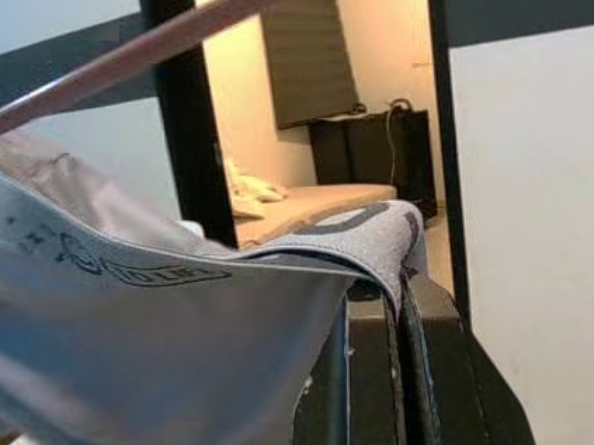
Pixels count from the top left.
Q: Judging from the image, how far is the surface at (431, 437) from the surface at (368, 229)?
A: 5.1 centimeters or so.
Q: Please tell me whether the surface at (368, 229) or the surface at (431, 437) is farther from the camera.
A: The surface at (368, 229), by depth.
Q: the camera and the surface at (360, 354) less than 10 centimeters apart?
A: Yes.
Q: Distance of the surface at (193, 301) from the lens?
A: 12.7 centimeters.
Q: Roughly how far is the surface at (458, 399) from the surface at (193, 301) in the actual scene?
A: My estimate is 7.0 centimeters.
